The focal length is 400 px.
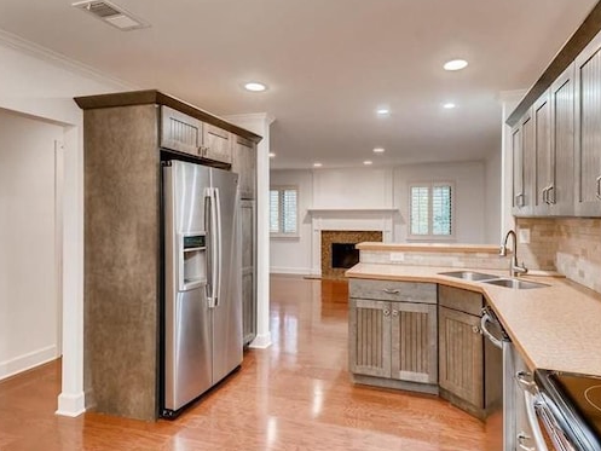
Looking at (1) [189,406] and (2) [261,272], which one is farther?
(2) [261,272]

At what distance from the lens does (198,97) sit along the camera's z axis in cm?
360

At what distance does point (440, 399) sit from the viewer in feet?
9.80

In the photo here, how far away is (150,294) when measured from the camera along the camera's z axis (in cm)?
272

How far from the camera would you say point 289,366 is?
3.71 metres

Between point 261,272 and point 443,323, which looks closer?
point 443,323

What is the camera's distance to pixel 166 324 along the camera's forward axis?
2771 mm

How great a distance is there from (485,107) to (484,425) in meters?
2.84

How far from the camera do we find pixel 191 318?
2889 mm

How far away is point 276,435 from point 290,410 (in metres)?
0.35

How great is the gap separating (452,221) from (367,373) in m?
5.72

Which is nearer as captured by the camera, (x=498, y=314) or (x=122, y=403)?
(x=498, y=314)

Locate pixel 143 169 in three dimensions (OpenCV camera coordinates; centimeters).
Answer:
(-106, -38, 272)

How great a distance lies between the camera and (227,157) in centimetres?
363

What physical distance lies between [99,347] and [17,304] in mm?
1459

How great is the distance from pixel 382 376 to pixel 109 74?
3146mm

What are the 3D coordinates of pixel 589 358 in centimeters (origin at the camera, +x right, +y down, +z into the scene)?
(94, 43, 126)

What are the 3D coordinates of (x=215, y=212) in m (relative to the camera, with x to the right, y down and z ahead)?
(-0.65, -0.10, 3.08)

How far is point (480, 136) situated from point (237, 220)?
3.67 meters

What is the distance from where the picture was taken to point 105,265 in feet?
9.29

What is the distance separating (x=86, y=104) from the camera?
9.23 feet

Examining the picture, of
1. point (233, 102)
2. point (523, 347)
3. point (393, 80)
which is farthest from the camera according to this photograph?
point (233, 102)

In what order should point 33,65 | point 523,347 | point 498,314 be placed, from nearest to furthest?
1. point 523,347
2. point 498,314
3. point 33,65
